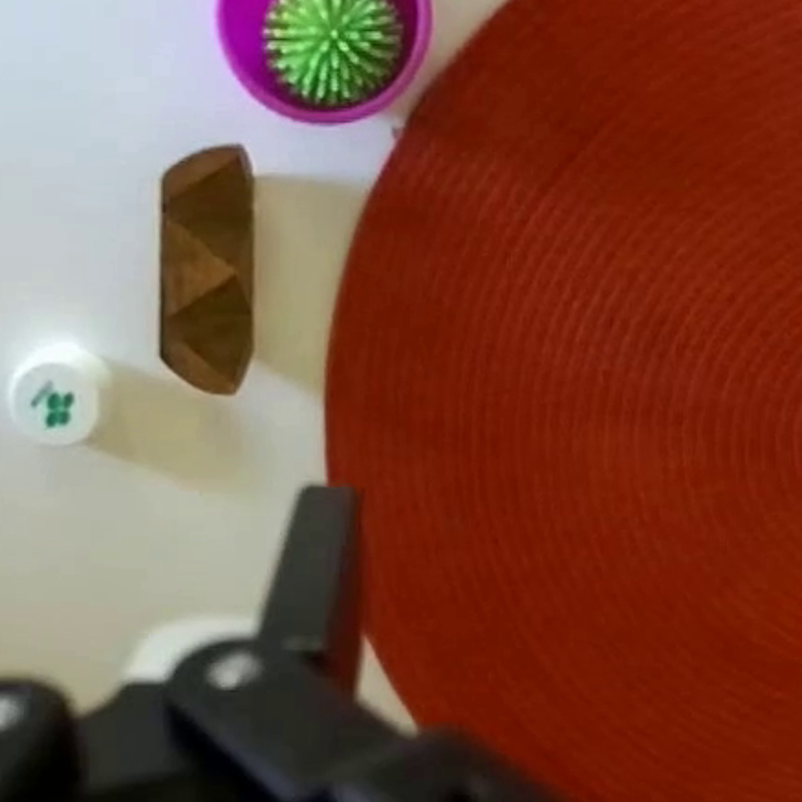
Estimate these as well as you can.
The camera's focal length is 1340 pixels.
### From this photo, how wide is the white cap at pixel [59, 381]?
About 3.0 centimetres.

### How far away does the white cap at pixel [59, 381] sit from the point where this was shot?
About 41.4 centimetres.

